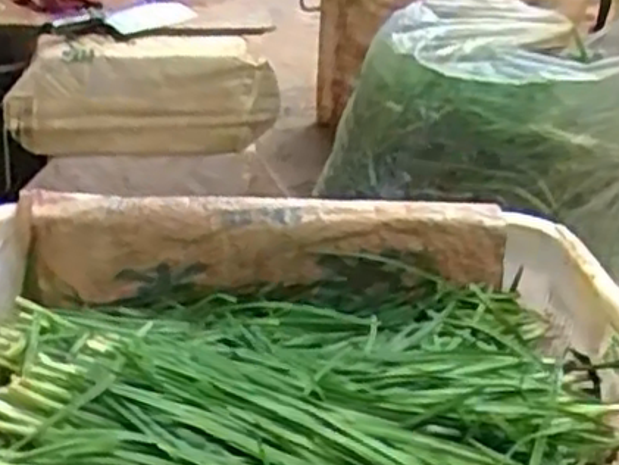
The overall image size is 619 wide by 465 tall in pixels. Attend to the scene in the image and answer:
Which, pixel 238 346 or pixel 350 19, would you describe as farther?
pixel 350 19

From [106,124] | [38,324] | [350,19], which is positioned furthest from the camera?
[350,19]

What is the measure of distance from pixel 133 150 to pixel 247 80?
0.234 meters

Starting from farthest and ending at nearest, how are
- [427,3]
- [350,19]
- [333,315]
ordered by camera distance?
1. [350,19]
2. [427,3]
3. [333,315]

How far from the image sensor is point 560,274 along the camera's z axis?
1.035 metres

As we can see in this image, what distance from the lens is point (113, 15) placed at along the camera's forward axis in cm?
175.7

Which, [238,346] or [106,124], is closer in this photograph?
[238,346]

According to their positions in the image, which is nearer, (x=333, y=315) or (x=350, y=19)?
(x=333, y=315)

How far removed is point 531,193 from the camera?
51.36 inches

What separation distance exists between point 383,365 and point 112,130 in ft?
2.665

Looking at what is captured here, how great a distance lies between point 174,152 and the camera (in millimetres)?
1585

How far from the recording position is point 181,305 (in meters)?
1.050

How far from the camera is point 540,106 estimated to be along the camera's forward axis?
1.237 metres

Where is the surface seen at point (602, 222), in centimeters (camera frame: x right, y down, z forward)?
(41.8, -1.4, 132.7)

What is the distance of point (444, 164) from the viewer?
1.306 metres

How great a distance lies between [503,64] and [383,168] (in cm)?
23.1

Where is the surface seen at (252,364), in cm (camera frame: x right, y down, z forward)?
(-5.5, 12.6, 87.3)

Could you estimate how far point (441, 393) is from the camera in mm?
876

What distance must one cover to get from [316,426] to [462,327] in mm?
278

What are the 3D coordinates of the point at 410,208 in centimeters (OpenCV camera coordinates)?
(11.8, -2.8, 106.6)

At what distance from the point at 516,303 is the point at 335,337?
217 millimetres

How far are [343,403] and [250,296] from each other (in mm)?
249

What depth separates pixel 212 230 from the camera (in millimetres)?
1037
